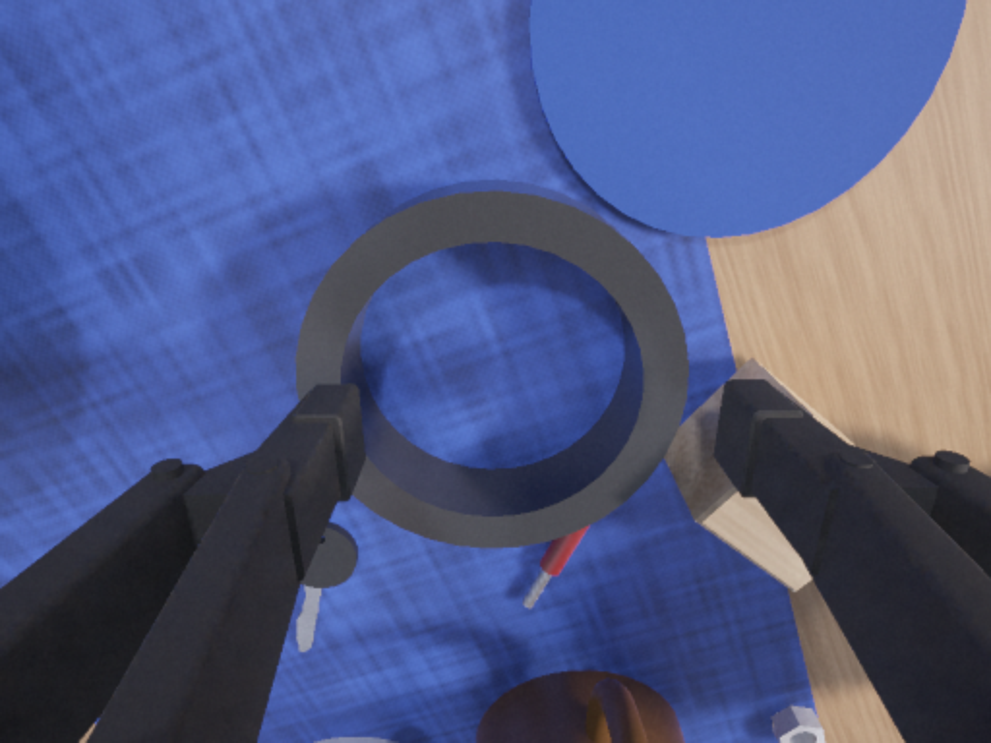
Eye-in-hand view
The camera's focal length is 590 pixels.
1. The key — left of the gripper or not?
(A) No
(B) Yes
(B) Yes
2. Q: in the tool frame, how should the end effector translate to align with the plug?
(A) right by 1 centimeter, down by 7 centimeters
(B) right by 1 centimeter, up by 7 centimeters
(A) right by 1 centimeter, down by 7 centimeters
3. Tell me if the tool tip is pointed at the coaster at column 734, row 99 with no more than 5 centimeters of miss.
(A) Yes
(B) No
(B) No
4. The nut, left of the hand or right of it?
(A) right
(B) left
(A) right
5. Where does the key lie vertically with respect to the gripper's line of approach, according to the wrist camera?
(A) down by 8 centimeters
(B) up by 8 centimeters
(A) down by 8 centimeters
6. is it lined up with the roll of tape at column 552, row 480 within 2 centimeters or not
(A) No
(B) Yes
(A) No
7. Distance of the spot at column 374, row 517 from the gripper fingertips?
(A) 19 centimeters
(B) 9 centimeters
(B) 9 centimeters
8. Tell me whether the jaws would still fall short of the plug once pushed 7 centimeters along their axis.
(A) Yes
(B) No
(B) No
